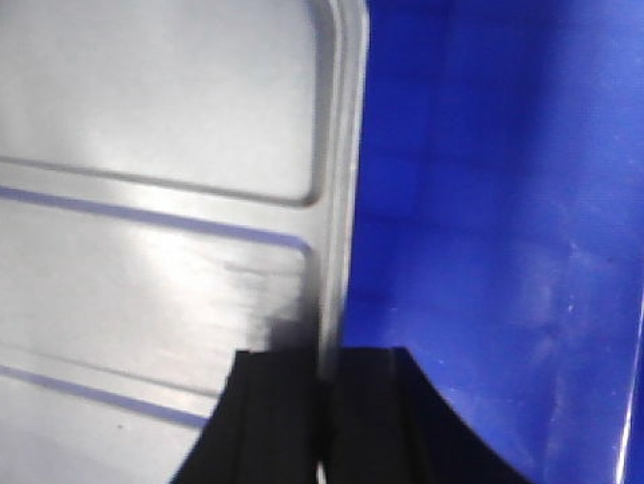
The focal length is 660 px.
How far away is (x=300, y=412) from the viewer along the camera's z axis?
0.10 meters

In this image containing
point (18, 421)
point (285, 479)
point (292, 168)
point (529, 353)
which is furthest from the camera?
point (529, 353)

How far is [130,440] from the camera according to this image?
0.485ft

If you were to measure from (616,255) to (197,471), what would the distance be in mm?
217

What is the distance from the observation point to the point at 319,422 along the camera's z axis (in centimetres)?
9.6

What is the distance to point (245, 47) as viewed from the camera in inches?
4.76

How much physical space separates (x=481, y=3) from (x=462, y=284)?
0.376 feet

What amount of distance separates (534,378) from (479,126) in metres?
0.10

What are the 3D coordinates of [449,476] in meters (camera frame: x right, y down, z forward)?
(0.015, 0.027, 0.079)

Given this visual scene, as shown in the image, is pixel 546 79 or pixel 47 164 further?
pixel 546 79

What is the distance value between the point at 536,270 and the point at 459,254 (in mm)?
30

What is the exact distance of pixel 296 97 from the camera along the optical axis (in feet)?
0.40

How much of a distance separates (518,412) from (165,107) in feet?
0.63

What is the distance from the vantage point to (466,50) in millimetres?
270

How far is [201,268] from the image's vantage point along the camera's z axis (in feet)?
0.44

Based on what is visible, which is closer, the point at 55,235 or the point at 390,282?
the point at 55,235

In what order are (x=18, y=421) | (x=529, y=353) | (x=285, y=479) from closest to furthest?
(x=285, y=479) → (x=18, y=421) → (x=529, y=353)

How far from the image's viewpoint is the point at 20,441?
6.11 inches

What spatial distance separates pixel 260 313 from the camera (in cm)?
12.8

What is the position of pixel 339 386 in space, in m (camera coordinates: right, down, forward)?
(0.003, 0.022, 0.101)

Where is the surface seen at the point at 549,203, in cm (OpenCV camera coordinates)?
(8.9, -1.5, 26.3)
